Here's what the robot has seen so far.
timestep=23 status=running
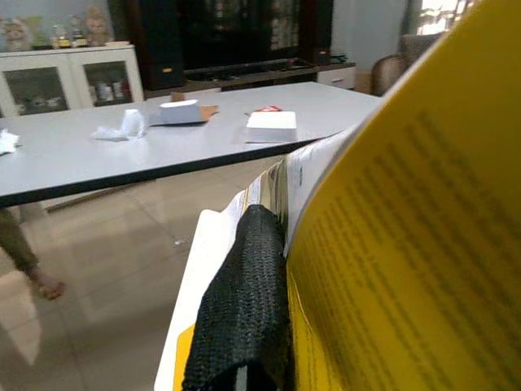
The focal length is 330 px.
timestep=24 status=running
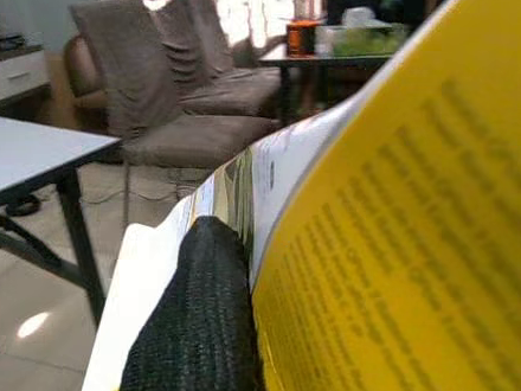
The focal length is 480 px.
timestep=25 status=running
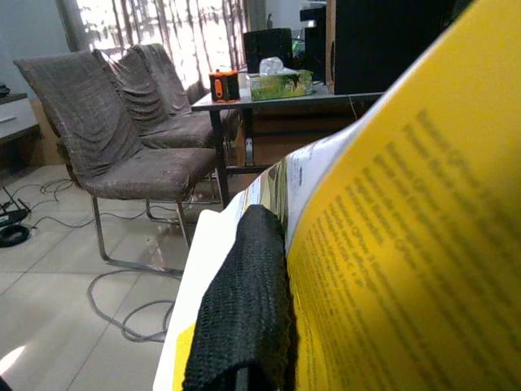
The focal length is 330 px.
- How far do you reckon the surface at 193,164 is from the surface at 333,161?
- 1.268 m
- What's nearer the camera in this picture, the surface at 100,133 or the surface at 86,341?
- The surface at 86,341, I think.
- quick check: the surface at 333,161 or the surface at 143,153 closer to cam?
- Should be the surface at 333,161.
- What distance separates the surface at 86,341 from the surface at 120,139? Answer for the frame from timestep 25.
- Looks like 0.791 m.
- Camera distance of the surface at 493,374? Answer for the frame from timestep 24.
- 0.057 m from the camera.
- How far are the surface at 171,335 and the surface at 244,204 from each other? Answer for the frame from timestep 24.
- Around 0.038 m.
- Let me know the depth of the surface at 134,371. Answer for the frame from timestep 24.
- 0.063 m, roughly.
